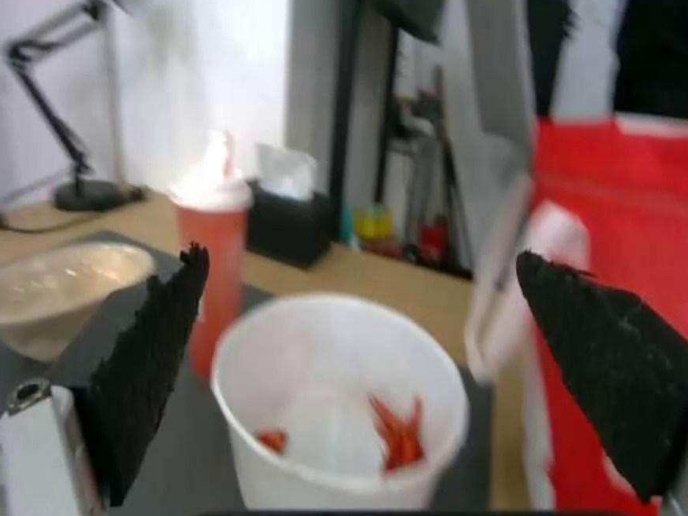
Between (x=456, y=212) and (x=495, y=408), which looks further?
(x=456, y=212)

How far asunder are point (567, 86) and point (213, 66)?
2.350 m

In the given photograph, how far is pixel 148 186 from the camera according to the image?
100.3 centimetres

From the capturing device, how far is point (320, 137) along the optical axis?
1040 mm

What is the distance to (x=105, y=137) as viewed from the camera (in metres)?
1.032

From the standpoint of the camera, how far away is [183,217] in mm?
404

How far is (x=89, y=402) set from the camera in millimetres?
69

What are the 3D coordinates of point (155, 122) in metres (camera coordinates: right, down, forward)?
(-0.505, -0.272, 1.007)

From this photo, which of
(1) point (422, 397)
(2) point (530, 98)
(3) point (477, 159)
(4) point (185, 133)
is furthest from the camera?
(3) point (477, 159)

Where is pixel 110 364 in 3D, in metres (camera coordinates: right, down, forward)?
(-0.046, 0.016, 0.074)

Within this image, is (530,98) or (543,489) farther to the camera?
(530,98)

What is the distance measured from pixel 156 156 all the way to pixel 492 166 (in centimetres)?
234.1

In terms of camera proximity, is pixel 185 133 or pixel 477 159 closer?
pixel 185 133

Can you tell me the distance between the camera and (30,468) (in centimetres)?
5.8

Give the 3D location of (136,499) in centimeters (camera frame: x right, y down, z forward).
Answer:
(-18.7, 16.4, 33.7)

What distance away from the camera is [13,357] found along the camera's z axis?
460 mm

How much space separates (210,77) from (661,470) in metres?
0.997

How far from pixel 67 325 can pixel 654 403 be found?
1.709 feet

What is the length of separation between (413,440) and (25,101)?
1.326 m

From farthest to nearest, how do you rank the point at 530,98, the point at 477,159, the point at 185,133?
the point at 477,159 → the point at 530,98 → the point at 185,133

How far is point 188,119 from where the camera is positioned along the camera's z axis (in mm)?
968

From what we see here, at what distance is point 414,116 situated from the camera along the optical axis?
7.653 feet

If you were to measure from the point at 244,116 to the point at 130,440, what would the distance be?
35.39 inches
